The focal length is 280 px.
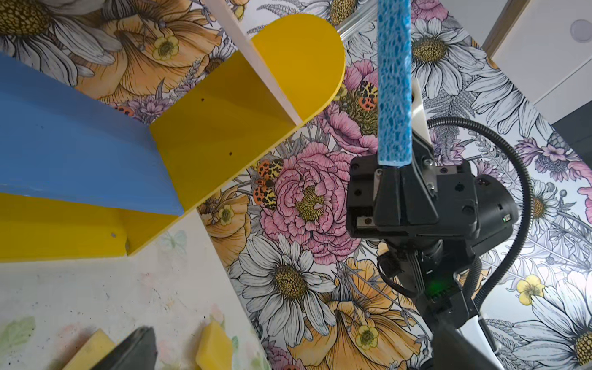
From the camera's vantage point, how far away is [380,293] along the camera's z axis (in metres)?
0.790

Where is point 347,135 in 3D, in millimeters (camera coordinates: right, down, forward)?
(157, -143, 870)

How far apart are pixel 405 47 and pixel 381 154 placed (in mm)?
50

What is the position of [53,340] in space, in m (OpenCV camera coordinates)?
(-0.312, 0.188, 0.368)

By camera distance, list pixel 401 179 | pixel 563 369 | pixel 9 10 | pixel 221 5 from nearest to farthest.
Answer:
1. pixel 401 179
2. pixel 221 5
3. pixel 9 10
4. pixel 563 369

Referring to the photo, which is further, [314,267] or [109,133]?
[314,267]

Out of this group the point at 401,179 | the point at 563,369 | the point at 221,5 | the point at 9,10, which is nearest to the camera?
the point at 401,179

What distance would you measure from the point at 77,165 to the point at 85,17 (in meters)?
0.302

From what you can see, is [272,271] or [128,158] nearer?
[128,158]

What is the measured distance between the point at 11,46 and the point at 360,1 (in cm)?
82.7

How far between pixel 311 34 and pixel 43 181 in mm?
440

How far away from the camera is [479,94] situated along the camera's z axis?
78.6cm

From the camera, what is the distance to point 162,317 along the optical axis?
1.761 ft

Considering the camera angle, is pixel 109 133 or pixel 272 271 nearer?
pixel 109 133

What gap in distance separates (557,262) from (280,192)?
28.93 inches

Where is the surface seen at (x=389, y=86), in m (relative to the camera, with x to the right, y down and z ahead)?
(0.047, -0.047, 0.144)

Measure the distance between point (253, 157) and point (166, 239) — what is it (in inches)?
13.09

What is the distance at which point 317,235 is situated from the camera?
33.62 inches

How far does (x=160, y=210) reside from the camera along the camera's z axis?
0.472 meters

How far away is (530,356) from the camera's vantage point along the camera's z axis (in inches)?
26.97

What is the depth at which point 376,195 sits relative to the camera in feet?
0.715

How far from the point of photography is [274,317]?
855 mm

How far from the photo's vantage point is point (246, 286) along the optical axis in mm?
889
